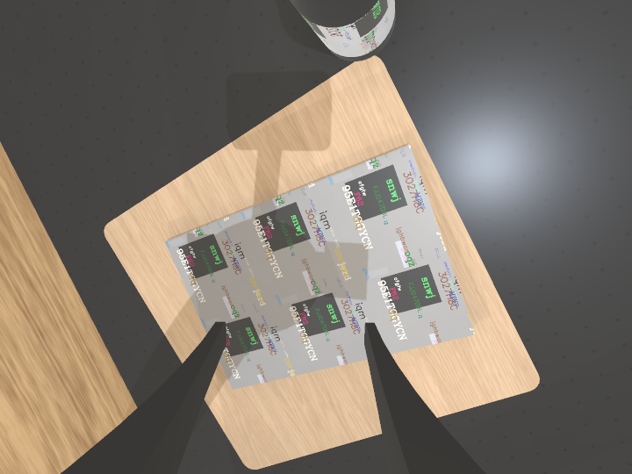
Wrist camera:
For this image, determine the depth of the point at x=500, y=313. Reply in plain English. -> The camera is 296 mm from the point at x=500, y=313.
Say how far the point at x=511, y=125 is from the book seen at x=325, y=273. Reply in plain English. -> Straight line: 179 mm.
Straight-line distance, the point at x=521, y=263 to the point at x=160, y=3? Reply in plain English. -> Around 356 mm, point to point.
how far away is the book seen at x=325, y=273 from the camera in this shot
Reply in plain English. -> The camera is 313 mm from the book seen at x=325, y=273.
Estimate how far the point at x=377, y=457 lies from the point at x=338, y=93 in the physical scene. Reply in plain English. -> It's about 334 mm.
depth from camera for the point at x=160, y=3
Reply in plain English. -> Its depth is about 302 mm.
Looking at this photo, is the point at x=377, y=457 farther from the camera than the point at x=338, y=93? -> yes
how far away is the point at x=521, y=263 from the camera in this shot
Reply in plain English. -> I'd estimate 284 mm.
